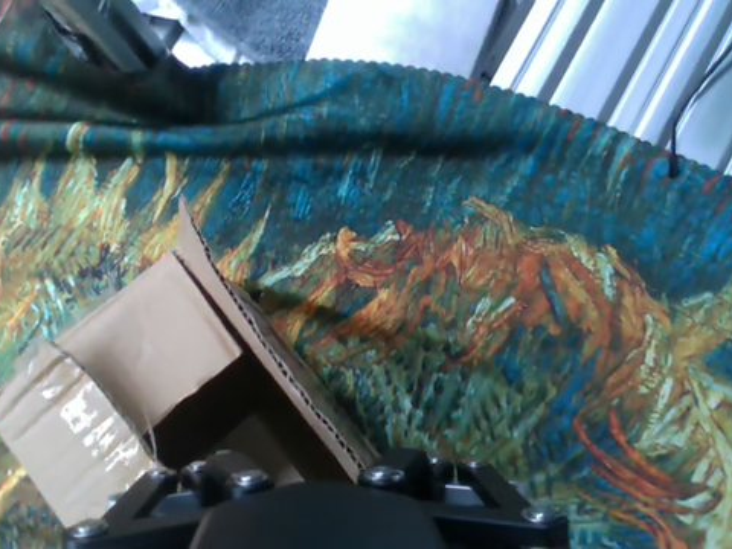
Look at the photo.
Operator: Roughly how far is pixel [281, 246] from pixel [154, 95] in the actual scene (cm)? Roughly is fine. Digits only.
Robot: 12
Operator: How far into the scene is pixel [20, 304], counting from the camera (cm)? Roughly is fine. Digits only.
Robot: 44
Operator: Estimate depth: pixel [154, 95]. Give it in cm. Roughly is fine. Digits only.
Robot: 42
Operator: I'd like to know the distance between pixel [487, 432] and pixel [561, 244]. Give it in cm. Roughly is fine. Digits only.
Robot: 13
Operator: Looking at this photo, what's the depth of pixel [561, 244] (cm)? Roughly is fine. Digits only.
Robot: 45
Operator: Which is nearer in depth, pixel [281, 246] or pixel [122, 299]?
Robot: pixel [122, 299]
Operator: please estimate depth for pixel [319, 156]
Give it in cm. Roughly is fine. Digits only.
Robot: 45
